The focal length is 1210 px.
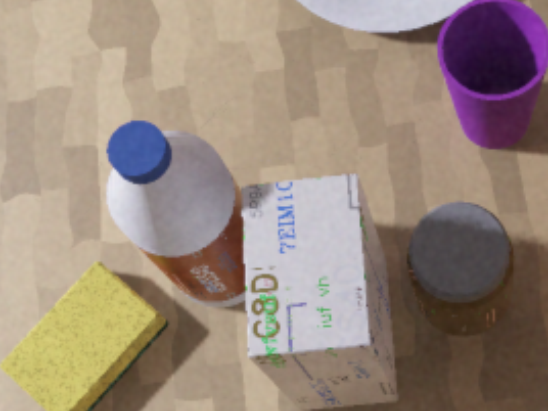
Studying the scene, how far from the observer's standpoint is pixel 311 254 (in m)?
0.615

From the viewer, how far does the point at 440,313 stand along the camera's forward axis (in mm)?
705

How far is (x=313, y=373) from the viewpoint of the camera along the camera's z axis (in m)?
0.650

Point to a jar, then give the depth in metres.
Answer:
(461,268), 0.671 metres

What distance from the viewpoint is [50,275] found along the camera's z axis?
0.816 meters

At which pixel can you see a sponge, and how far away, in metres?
(84,346), 0.770 metres

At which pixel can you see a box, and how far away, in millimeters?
[317,293], 607 millimeters
